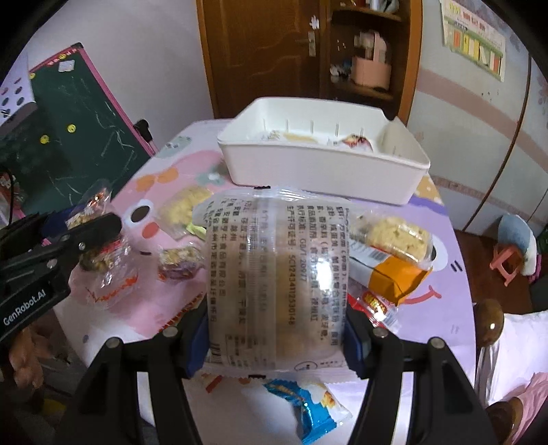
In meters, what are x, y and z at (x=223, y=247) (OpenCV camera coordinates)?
(-0.023, 0.005, 0.093)

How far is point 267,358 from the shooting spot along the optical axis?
8.3 centimetres

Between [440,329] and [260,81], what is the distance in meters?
1.664

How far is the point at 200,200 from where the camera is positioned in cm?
28.2

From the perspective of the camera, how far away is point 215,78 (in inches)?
49.09

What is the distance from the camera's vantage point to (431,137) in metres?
0.710

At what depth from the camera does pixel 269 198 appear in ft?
0.353

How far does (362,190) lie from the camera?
0.936 ft

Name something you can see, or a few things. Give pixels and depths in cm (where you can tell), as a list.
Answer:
- yellow cake packet (397, 236): 22.1 cm
- stool (507, 260)
- white bin (325, 171): 27.5 cm
- nut packet (178, 262): 21.5 cm
- blue packet (308, 407): 12.3 cm
- orange-and-white packet (394, 277): 15.7 cm

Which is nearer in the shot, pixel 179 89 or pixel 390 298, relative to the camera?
pixel 390 298

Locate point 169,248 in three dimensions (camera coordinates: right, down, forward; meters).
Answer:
(-0.147, 0.017, 0.266)

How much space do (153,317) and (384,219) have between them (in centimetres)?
30.6

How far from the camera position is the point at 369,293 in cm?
19.6

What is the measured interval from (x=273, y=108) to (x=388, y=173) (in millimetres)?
318

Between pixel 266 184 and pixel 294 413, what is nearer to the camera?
pixel 294 413

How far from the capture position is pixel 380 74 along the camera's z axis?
2.216ft

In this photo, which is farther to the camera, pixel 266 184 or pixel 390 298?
pixel 266 184

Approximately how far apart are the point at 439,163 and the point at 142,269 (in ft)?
4.104
